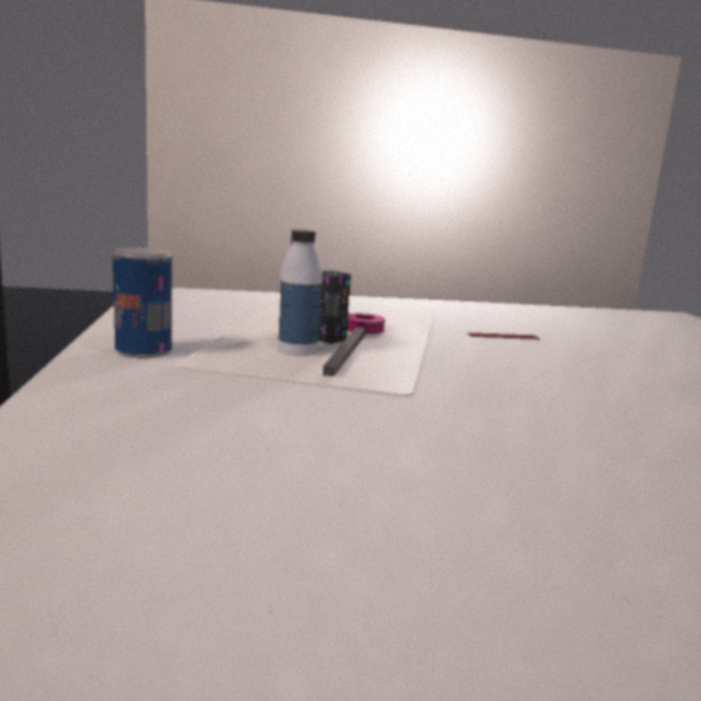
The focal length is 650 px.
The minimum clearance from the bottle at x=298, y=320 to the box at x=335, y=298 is 3.3 centimetres.
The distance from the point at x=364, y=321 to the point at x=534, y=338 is 27.3 centimetres.
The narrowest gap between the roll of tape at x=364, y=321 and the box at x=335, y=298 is 4.5 centimetres.
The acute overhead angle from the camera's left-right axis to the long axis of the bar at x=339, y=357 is 79 degrees.
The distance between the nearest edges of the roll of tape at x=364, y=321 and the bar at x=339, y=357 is 1.3 centimetres.
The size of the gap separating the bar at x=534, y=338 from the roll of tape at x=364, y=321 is 13.3 centimetres.
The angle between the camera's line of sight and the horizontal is 15 degrees.
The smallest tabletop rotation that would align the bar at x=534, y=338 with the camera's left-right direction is 6 degrees.
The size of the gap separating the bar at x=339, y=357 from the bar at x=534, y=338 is 17.2 centimetres.
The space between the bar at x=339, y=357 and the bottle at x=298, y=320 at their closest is 2.8 centimetres.
